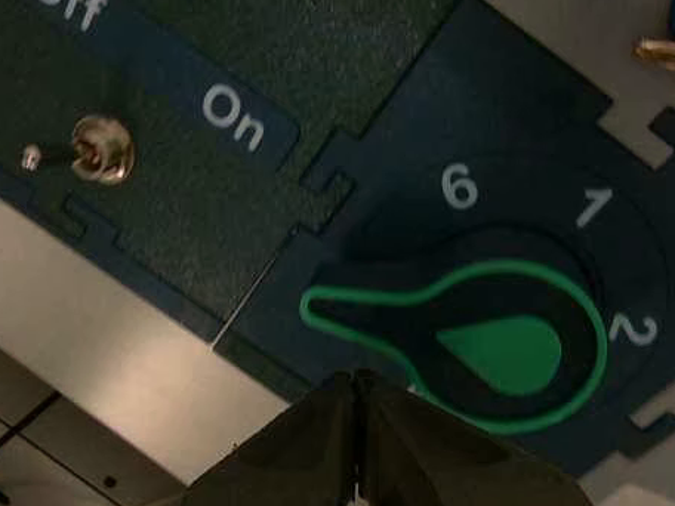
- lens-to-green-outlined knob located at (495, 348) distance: 13.2 cm
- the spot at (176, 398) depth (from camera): 29.6 cm
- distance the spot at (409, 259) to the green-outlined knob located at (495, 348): 2.9 cm
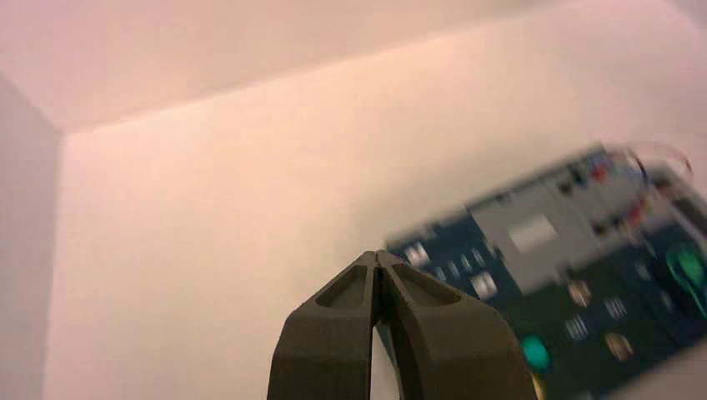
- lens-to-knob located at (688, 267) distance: 34.5 cm
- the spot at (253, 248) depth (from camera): 48.6 cm
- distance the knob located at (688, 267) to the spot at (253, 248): 47.8 cm
